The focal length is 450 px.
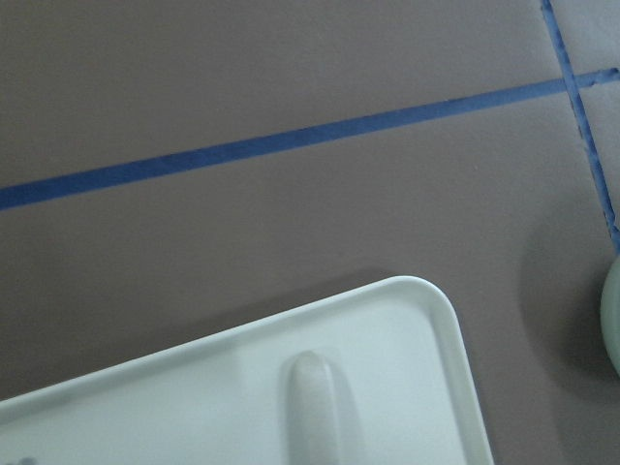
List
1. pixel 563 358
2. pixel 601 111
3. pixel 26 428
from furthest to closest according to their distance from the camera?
pixel 601 111, pixel 563 358, pixel 26 428

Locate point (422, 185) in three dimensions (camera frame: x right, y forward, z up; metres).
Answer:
(0.066, 0.266, 0.029)

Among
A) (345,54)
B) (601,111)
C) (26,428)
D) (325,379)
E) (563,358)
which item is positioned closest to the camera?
(26,428)

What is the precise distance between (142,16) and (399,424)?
0.252 m

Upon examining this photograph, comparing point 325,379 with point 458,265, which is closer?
point 325,379

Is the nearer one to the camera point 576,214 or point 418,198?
point 418,198

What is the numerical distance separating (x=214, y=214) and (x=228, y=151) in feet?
0.111

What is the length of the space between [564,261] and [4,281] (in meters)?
0.314

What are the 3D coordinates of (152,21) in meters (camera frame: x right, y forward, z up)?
(-0.080, 0.228, 0.108)

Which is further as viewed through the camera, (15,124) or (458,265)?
(458,265)

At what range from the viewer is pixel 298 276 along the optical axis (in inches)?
9.36

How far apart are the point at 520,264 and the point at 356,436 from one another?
0.145 metres

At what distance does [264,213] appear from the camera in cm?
23.6

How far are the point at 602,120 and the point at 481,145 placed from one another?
0.349 ft

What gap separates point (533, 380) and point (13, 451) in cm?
27.6

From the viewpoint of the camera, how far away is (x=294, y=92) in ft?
0.812

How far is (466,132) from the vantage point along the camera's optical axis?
0.916 ft

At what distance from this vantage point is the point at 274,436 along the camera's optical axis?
0.223 m

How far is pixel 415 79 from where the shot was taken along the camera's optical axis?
27.2 cm

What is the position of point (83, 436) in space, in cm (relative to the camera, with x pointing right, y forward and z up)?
(-10.0, 19.8, -8.9)

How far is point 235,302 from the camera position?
0.226 metres

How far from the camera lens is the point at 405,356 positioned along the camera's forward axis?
0.250 m

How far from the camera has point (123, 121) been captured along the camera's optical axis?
21.9cm
